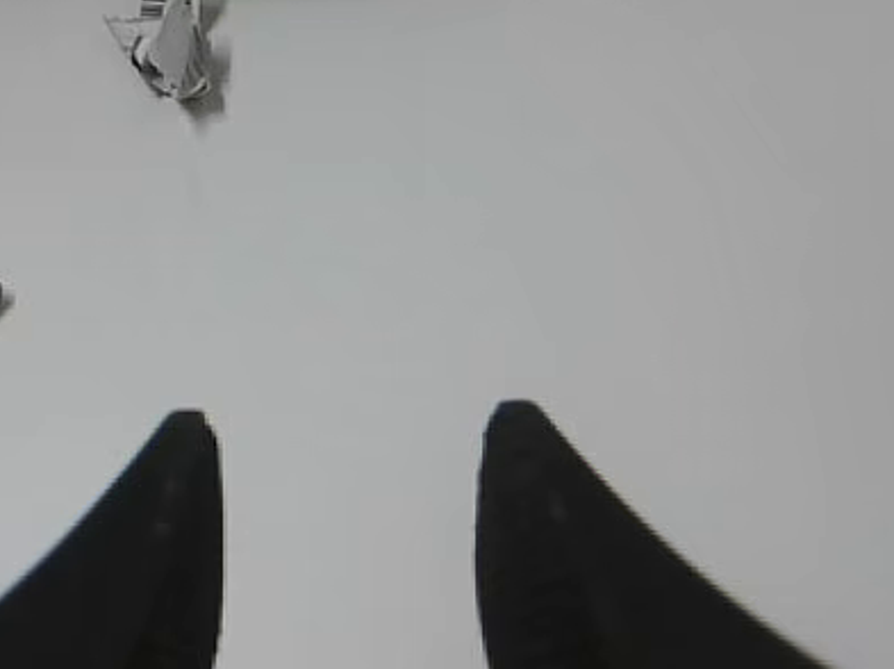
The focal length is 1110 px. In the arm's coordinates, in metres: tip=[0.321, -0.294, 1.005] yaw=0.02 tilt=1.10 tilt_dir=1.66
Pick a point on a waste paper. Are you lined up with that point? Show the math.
Waste paper: pixel (171, 30)
Where the gripper would land if it went straight down: below the image
Gap right in the image ≈ -0.090 m
Gap up in the image ≈ 0.298 m
Image right, in the arm's axes = (cos(yaw), sin(yaw)) = (cos(0.02), sin(0.02)) = (1.000, 0.020)
Image up, in the arm's axes = (-sin(yaw), cos(yaw)) = (-0.020, 1.000)
Move = gap right * image right + gap up * image up = -0.090 * (1.000, 0.020) + 0.298 * (-0.020, 1.000) = (-0.096, 0.296) m
Goal = tip + move = (0.321, -0.294) + (-0.096, 0.296) = (0.225, 0.002) m
Distance to move = sqrt((-0.096)^2 + 0.296^2) = 0.311 m
Lined up (within 0.02 m)? 0.311 >= 0.02, so no
